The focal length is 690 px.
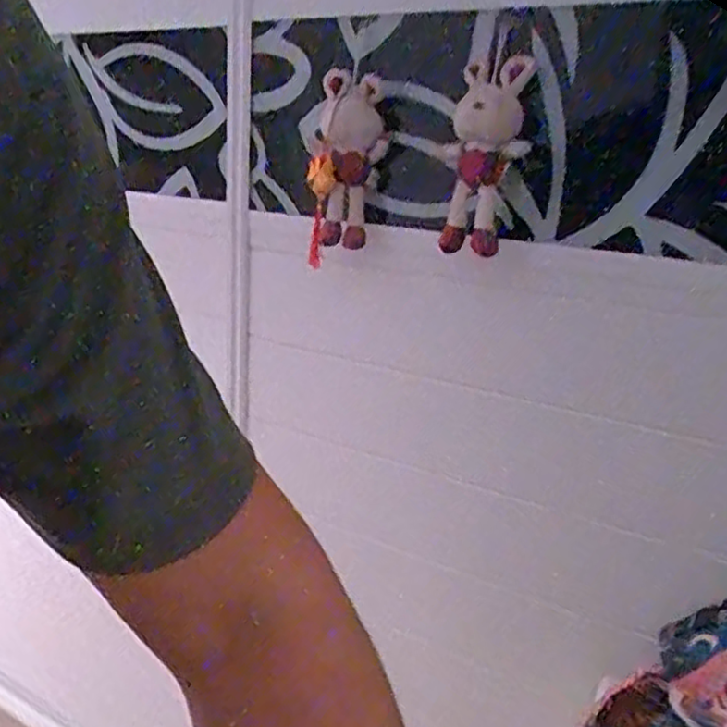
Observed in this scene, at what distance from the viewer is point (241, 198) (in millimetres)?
972

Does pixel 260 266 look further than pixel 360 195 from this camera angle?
Yes

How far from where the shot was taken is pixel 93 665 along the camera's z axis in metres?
1.70

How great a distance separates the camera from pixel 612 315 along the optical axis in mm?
852

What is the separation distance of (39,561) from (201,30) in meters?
1.42

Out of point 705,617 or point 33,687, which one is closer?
point 705,617

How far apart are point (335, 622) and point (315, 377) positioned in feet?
2.24

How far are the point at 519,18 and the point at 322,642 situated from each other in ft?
2.03

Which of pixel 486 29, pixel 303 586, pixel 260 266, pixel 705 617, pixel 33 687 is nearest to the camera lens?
pixel 303 586

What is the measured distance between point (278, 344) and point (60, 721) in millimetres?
1235

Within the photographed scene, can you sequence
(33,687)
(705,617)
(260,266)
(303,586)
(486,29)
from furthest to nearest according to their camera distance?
1. (33,687)
2. (260,266)
3. (705,617)
4. (486,29)
5. (303,586)

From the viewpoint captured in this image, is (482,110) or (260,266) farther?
(260,266)

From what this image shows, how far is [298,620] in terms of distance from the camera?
0.31 meters

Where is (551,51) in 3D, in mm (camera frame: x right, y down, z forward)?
(181, -301, 669)

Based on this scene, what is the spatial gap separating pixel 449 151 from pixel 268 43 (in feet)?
0.92

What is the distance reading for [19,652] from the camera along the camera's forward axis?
5.646 feet

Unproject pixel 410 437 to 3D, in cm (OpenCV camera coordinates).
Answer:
(6.5, 10.2, 96.2)

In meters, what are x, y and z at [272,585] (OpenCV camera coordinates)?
(-0.041, 0.099, 0.310)

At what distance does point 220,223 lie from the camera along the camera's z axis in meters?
1.01

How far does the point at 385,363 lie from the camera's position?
92.1cm

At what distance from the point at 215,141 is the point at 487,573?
2.361 ft

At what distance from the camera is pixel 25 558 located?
1.78m

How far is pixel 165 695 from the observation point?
1.63 meters
